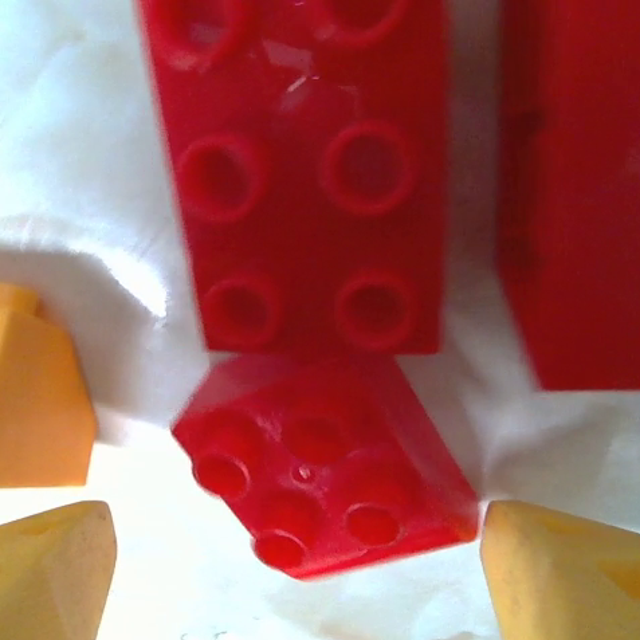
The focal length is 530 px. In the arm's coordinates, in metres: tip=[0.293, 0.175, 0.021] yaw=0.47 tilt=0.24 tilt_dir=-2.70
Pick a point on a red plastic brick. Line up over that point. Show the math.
Red plastic brick: at (305, 108)
Spot straight below the gripper: (298, 527)
Error right in the image ≈ 0.003 m
Error up in the image ≈ 0.068 m
Image right, in the arm's axes = (cos(yaw), sin(yaw)) = (cos(0.47), sin(0.47)) = (0.892, 0.453)
Image up, in the arm's axes = (-sin(yaw), cos(yaw)) = (-0.453, 0.892)
Move = error right · image right + error up · image up = 0.003 · (0.892, 0.453) + 0.068 · (-0.453, 0.892) = (-0.028, 0.062) m
Target = tip + move = (0.293, 0.175) + (-0.028, 0.062) = (0.265, 0.237) m
Distance to move = √((-0.028)² + 0.062²) = 0.068 m
Lined up to begin with (within 0.02 m)? 0.068 ≥ 0.02, so no
